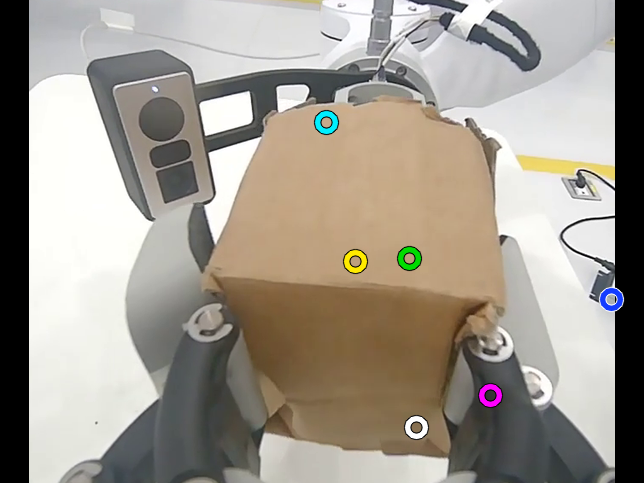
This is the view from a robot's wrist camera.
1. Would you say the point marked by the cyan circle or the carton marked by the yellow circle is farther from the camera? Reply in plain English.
Probably the point marked by the cyan circle.
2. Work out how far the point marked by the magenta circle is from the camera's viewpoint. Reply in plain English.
Approximately 7.6 centimetres.
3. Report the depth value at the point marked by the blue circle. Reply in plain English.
The camera is 107.4 centimetres from the point marked by the blue circle.
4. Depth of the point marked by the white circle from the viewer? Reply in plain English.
Around 12.2 centimetres.
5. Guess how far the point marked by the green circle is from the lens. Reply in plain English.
The camera is 9.4 centimetres from the point marked by the green circle.
